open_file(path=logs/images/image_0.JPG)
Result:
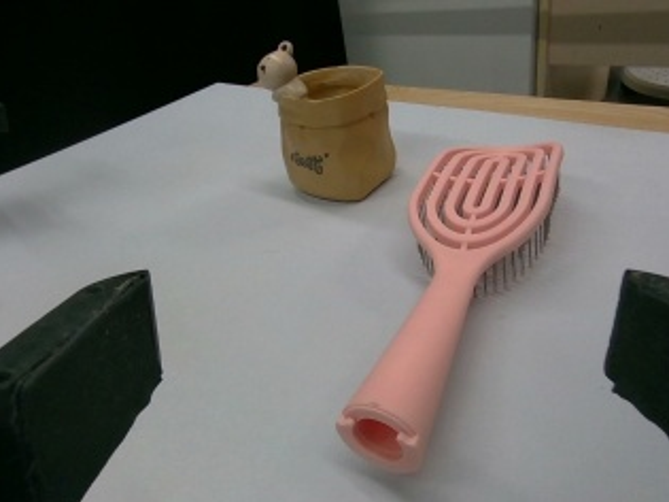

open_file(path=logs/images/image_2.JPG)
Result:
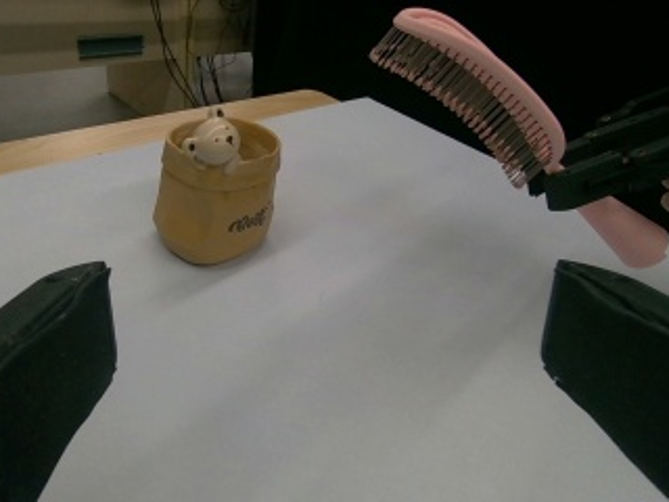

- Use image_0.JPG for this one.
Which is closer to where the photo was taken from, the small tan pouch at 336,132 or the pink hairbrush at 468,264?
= pink hairbrush
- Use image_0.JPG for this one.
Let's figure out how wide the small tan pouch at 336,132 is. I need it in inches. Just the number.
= 3.0
